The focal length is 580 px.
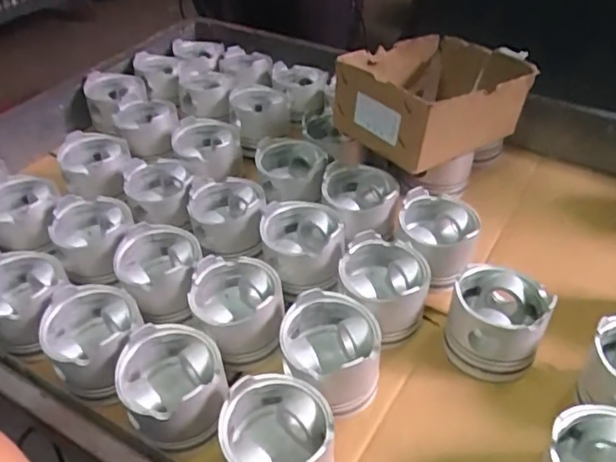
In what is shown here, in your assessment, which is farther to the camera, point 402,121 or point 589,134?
point 589,134

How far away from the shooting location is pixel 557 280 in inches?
29.22

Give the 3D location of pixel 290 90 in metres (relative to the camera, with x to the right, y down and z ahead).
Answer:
(-0.031, -0.244, 1.005)

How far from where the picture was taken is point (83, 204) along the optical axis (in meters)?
0.69

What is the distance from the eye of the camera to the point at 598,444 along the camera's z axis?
47.0 centimetres

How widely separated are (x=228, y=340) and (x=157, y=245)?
0.17m

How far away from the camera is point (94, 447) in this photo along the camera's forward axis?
0.45m

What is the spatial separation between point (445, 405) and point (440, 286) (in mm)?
139

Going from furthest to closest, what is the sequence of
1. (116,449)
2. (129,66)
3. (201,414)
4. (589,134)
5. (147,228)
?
(129,66)
(589,134)
(147,228)
(201,414)
(116,449)

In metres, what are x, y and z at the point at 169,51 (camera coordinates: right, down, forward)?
(-0.273, -0.356, 1.142)

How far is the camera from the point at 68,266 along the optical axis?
0.66 meters

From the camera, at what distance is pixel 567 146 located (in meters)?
0.86

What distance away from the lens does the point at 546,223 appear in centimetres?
77.6

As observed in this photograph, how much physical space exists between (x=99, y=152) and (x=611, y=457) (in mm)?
704

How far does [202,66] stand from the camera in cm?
104.1

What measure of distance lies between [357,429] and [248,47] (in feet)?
2.57

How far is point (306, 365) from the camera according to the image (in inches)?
20.65

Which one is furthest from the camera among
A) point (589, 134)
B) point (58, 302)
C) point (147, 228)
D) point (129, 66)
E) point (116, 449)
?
point (129, 66)

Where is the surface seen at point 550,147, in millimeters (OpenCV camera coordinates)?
(363, -125, 862)

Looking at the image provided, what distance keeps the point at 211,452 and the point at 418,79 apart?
60.7 centimetres

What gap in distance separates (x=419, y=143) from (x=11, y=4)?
2155 millimetres

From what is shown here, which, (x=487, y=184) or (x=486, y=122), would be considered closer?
(x=486, y=122)
